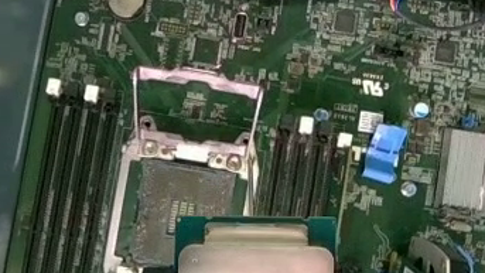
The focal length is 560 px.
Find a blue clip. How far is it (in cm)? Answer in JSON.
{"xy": [383, 156], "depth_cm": 30.4}
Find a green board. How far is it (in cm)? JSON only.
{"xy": [342, 58], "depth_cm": 31.3}
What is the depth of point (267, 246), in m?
0.15
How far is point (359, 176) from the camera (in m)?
0.31
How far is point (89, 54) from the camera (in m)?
0.31
